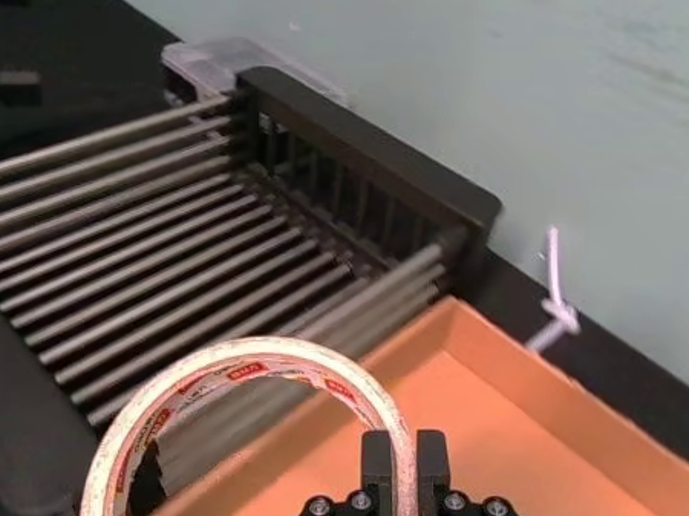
(1) Estimate how far from the lens point column 216, row 487 is. Answer in metres. Tell me briefly.
Solution: Estimated at 0.247 metres.
(2) how far between point column 84, row 345 and point column 322, row 104
Answer in metres. Tell me briefly.
Solution: I get 0.203 metres.
(3) Less than 0.16 metres between the lens and point column 323, row 290?
Solution: No.
(4) If you measured from the camera, how much farther would point column 158, row 189 be than point column 662, row 438 in metres? Tell me briefly.
Solution: About 0.092 metres.
(5) What's the length of the vector from point column 662, row 438 to point column 680, row 189 in metres? Tell me briefly.
Solution: Roughly 0.139 metres in a straight line.
